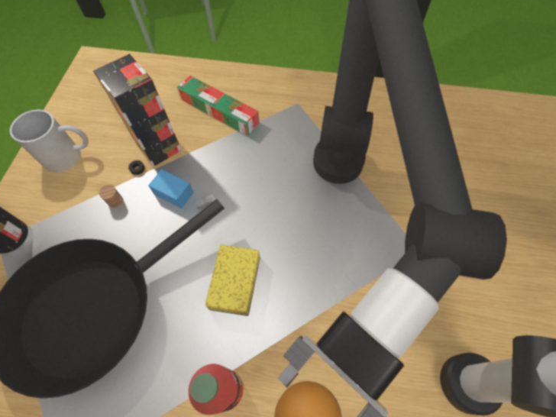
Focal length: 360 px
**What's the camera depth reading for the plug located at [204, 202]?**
68.8cm

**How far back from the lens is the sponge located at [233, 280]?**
59.9cm

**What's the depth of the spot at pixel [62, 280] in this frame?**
63.4cm

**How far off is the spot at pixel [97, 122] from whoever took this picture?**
80.1cm

